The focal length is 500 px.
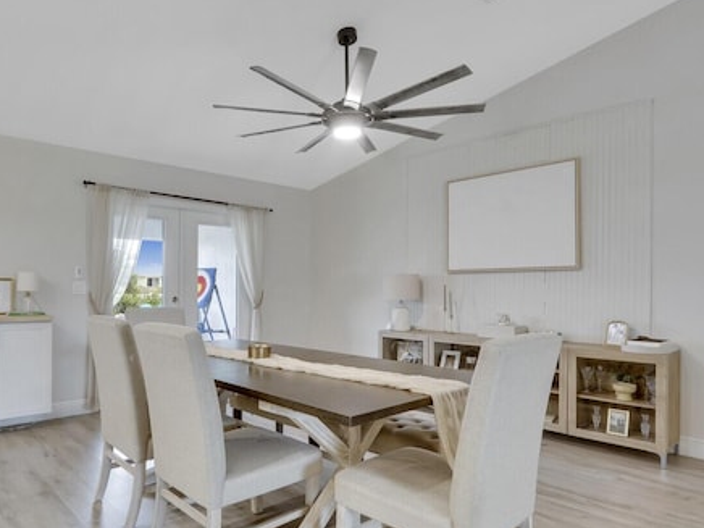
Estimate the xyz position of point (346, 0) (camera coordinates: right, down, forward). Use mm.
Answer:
(-52, -1703, 3216)

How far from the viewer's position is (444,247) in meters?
5.12

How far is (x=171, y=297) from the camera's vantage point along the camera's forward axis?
498 centimetres

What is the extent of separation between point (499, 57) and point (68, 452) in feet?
14.7

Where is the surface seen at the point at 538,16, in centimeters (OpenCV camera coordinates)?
(135, -183, 385)

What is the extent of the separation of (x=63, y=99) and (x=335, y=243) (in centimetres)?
338

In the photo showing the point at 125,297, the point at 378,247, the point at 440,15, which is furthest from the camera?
the point at 378,247

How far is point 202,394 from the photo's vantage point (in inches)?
70.8

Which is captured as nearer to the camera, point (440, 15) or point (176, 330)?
point (176, 330)

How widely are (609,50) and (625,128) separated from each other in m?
0.66

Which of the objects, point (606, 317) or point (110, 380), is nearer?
point (110, 380)

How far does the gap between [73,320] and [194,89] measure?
2317 millimetres

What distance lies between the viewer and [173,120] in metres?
4.19

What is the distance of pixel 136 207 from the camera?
181 inches

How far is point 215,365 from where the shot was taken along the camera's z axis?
2.67 m

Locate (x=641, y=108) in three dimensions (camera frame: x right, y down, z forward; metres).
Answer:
(2.16, -1.18, 4.06)

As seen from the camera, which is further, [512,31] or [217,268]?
[217,268]

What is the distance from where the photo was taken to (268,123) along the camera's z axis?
14.9ft

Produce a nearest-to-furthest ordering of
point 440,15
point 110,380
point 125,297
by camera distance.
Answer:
point 110,380, point 440,15, point 125,297

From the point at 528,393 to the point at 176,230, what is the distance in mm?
4157

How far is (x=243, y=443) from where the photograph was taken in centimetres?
226

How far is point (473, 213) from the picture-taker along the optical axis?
192 inches

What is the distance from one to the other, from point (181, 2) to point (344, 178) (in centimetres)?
332
